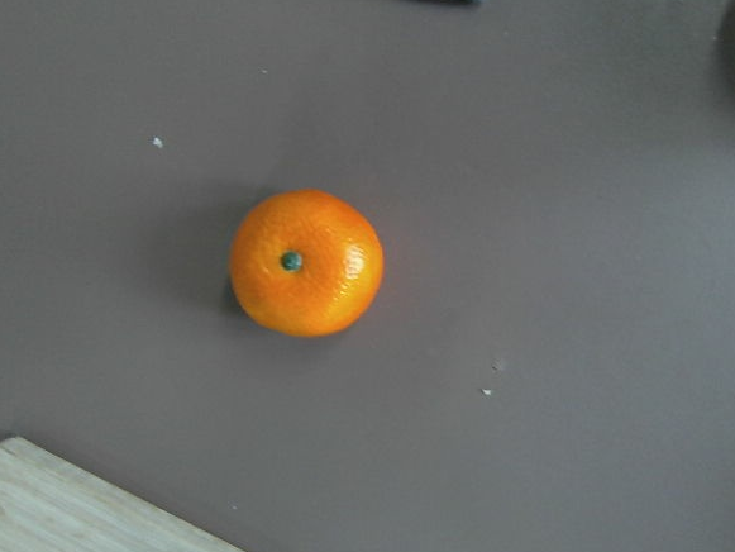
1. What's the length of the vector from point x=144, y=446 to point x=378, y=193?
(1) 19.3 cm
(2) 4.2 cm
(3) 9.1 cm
1
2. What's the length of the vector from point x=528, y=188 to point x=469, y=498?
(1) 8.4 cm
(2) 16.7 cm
2
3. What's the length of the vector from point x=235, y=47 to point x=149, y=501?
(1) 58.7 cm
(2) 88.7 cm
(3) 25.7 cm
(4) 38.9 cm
3
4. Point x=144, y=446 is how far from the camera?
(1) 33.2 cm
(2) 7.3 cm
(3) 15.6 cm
1
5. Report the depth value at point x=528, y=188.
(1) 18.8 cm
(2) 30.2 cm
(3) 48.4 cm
2
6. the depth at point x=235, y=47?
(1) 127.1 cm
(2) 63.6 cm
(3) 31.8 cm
3
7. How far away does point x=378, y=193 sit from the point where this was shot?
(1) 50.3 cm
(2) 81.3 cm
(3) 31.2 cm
3
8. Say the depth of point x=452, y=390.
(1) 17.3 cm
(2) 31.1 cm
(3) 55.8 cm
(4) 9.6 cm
2
